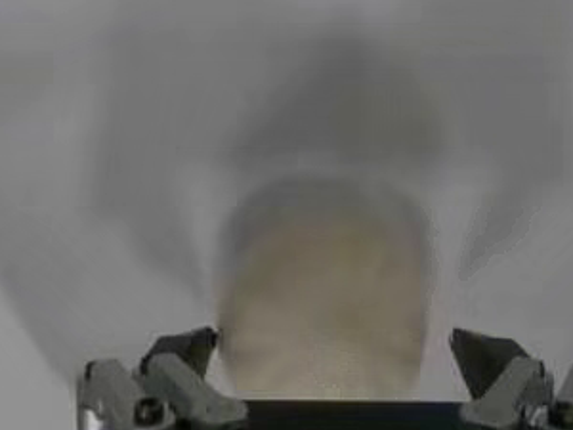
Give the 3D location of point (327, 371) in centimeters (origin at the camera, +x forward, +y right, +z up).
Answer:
(26.4, 1.7, -6.5)

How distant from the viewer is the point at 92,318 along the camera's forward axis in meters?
0.249

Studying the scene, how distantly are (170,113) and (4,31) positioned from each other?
6.5 centimetres

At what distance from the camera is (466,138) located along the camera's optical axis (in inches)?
10.05

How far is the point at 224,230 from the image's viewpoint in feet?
0.824

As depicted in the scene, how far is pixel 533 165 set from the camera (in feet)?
0.847

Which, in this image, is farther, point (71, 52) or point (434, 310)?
point (434, 310)

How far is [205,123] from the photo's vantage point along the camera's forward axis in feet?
0.806

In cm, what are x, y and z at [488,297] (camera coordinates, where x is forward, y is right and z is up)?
(26.2, 8.5, -3.4)

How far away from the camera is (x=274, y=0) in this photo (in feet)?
0.798

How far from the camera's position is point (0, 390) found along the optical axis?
0.833 feet

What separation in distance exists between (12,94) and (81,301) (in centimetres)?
8.2

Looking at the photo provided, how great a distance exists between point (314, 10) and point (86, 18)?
87mm

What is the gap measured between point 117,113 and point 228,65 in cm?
4.6

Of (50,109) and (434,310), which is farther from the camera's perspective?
(434,310)

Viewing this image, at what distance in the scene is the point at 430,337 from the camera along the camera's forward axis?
0.263 meters

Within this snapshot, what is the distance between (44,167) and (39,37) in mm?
47

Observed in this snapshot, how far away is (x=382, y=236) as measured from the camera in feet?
0.835

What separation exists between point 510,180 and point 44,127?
0.610ft

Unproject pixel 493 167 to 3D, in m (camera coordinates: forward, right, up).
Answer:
(0.257, 0.086, 0.020)

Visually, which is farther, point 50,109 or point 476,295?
point 476,295
